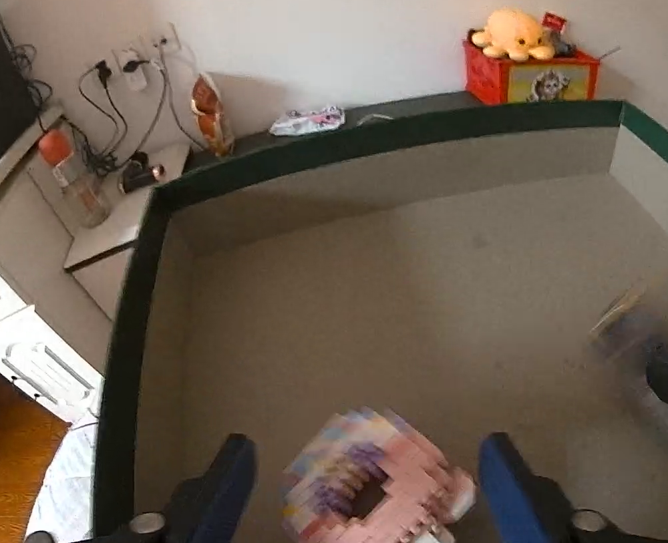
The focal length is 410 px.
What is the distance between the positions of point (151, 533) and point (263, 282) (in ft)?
0.478

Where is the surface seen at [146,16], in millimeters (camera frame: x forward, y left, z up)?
(803, 467, 650)

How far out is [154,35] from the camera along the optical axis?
842 millimetres

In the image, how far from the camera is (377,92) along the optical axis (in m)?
1.062

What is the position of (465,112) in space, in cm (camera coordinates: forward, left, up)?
(19.4, -6.6, 8.4)

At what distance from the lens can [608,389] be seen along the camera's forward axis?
13.0 centimetres

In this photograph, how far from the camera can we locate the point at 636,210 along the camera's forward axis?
0.194 m

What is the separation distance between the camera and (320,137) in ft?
0.641

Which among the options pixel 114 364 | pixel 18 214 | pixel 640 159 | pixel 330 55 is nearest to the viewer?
pixel 114 364

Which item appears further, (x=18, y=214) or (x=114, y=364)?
(x=18, y=214)

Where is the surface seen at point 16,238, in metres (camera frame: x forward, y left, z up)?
(0.665, 0.657, 0.098)

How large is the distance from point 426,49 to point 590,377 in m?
1.080

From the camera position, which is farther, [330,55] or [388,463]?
[330,55]

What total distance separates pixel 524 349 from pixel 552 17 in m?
1.215

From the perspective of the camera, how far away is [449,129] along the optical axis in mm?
199

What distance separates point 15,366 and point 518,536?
3.609 ft

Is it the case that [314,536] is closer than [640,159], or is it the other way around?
[314,536]

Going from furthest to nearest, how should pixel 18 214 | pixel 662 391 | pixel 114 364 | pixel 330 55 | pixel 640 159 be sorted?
pixel 330 55 → pixel 18 214 → pixel 640 159 → pixel 114 364 → pixel 662 391

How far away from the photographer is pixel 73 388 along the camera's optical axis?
879mm

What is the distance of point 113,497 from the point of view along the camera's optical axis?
3.83 inches

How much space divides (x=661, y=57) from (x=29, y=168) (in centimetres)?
191.7

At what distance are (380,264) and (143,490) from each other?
0.466 feet

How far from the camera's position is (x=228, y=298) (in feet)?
0.647
